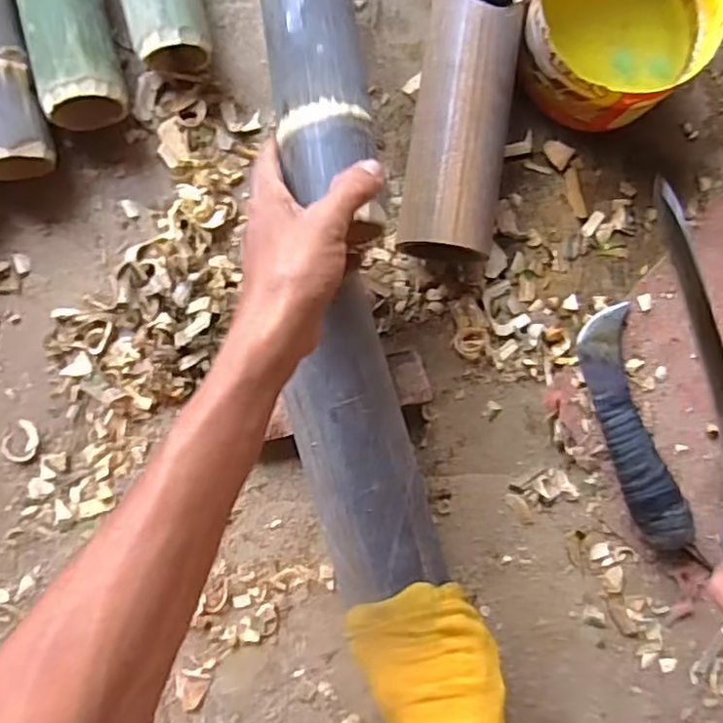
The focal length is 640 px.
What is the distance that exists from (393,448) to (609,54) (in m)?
0.401

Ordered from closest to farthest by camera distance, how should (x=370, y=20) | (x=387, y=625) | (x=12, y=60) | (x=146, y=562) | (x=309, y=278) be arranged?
1. (x=146, y=562)
2. (x=309, y=278)
3. (x=387, y=625)
4. (x=12, y=60)
5. (x=370, y=20)

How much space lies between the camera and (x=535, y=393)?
0.566 metres

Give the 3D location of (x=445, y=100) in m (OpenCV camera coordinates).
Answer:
(0.065, -0.203, 0.477)

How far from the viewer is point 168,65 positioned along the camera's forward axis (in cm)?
52.6

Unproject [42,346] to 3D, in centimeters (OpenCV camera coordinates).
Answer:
(-25.5, -1.5, 55.5)

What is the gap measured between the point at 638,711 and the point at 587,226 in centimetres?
42.8

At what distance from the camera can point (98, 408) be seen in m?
0.557

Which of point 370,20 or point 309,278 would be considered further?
point 370,20

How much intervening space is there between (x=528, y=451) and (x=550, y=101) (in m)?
0.306

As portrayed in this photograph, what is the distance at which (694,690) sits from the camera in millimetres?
570

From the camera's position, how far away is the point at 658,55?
52.8 cm

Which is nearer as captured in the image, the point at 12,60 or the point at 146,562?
the point at 146,562

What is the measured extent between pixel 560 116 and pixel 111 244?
1.321ft

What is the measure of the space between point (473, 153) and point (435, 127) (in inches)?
1.44

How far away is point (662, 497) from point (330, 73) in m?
0.422

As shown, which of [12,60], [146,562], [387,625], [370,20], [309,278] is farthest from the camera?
[370,20]

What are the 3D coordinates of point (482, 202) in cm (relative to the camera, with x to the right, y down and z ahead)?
(9.4, -12.4, 48.2)

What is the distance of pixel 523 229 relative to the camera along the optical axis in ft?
1.850

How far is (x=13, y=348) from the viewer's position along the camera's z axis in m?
0.554

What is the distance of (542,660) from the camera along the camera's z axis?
56.9 centimetres

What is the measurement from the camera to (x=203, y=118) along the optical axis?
1.767 ft
